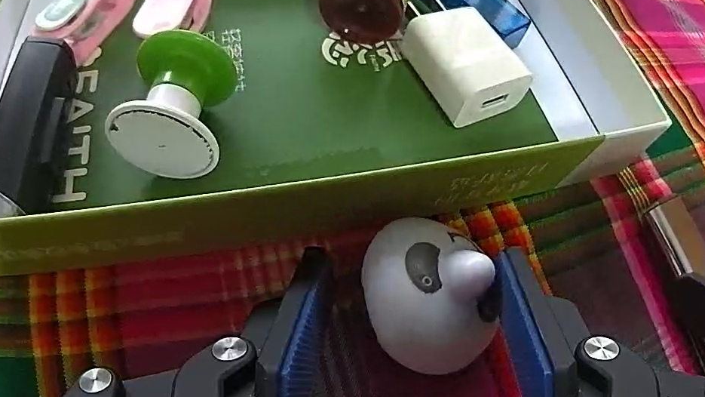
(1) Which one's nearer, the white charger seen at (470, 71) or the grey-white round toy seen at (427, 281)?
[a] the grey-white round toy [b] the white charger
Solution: [a] the grey-white round toy
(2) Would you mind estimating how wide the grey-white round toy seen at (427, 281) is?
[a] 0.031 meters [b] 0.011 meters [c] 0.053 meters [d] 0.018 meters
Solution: [a] 0.031 meters
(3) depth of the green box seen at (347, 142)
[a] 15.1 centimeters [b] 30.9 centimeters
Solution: [a] 15.1 centimeters
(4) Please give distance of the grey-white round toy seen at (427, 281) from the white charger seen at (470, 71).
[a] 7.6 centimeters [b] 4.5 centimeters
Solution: [a] 7.6 centimeters
